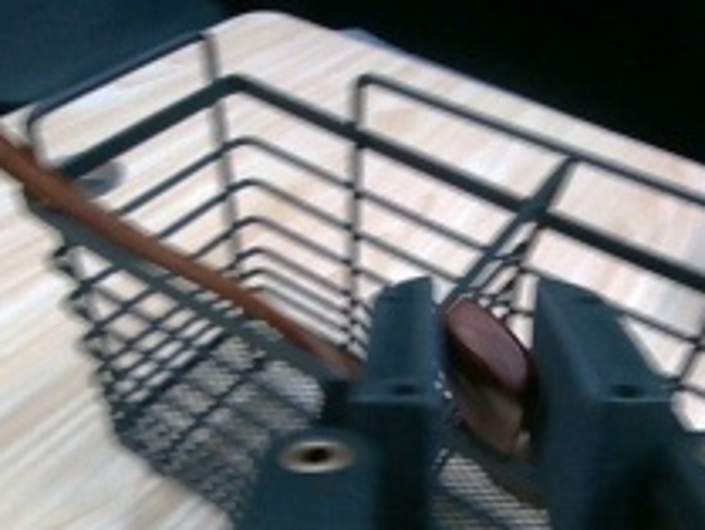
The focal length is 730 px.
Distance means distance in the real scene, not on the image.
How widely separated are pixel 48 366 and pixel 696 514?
30.0 cm

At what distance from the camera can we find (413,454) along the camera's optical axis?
7.7cm

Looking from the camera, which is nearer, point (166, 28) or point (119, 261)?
point (119, 261)

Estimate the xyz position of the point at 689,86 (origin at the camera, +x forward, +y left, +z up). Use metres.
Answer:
(1.107, -0.522, 0.276)

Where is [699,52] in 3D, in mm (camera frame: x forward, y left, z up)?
(1072, -520, 317)

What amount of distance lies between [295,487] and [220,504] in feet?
0.703

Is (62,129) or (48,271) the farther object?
(62,129)

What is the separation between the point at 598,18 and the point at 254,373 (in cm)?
105.1

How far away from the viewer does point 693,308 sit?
0.358 m

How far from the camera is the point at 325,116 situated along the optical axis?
22.1cm

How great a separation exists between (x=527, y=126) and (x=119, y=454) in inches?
13.09

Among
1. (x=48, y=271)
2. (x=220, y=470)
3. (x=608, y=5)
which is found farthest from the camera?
(x=608, y=5)

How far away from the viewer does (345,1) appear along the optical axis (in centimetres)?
150.0

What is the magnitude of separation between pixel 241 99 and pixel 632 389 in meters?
0.448

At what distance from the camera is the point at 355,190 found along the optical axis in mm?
230

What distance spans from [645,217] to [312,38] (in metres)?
0.289

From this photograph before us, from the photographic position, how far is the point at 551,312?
95 mm

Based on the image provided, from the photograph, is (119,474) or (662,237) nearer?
(119,474)

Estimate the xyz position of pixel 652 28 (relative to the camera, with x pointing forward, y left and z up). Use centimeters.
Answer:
(110.4, -45.9, 36.0)

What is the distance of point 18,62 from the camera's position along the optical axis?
0.840 metres

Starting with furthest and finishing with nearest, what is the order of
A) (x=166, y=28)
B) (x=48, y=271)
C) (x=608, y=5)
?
(x=608, y=5) > (x=166, y=28) > (x=48, y=271)

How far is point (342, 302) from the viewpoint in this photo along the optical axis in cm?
34.9

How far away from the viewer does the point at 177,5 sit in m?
0.982
